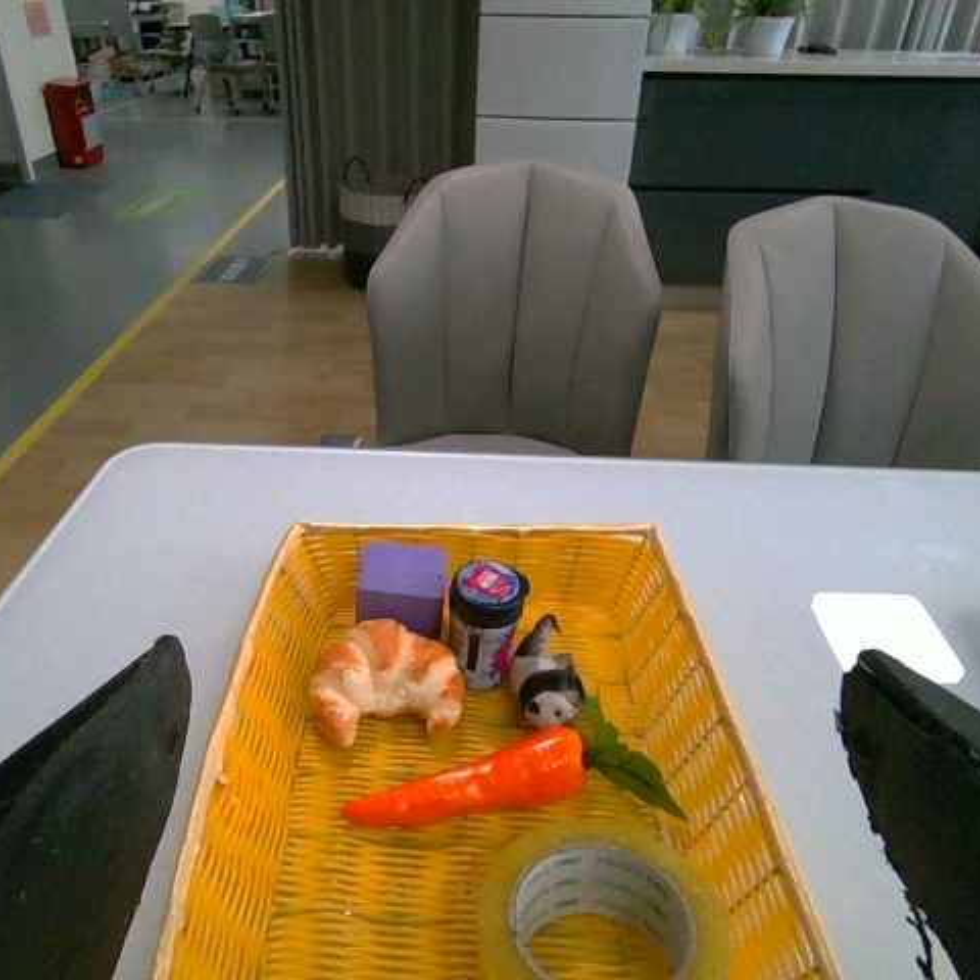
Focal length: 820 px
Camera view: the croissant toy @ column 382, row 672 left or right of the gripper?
left
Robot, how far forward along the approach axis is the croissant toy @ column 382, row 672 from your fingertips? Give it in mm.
310
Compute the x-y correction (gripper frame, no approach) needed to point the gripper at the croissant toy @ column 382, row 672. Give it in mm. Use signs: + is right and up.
[-40, -278]
